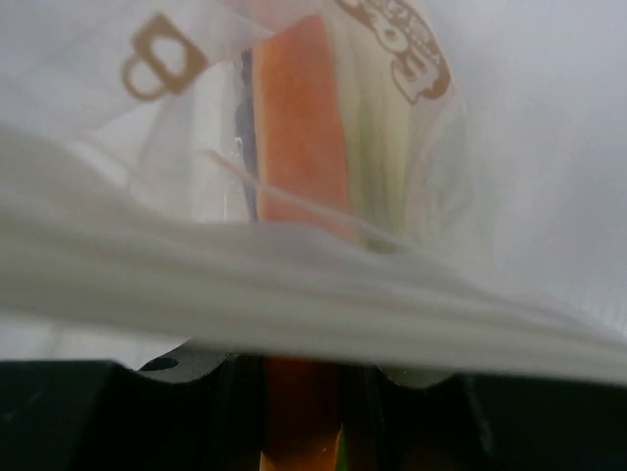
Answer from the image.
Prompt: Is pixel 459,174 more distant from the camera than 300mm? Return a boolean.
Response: false

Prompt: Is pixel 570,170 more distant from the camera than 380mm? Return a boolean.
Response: false

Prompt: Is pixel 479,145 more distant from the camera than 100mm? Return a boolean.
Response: true

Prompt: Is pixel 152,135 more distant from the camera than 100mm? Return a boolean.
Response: true

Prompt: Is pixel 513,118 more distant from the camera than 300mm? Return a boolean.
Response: false

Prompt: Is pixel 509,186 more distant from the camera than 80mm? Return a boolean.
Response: true

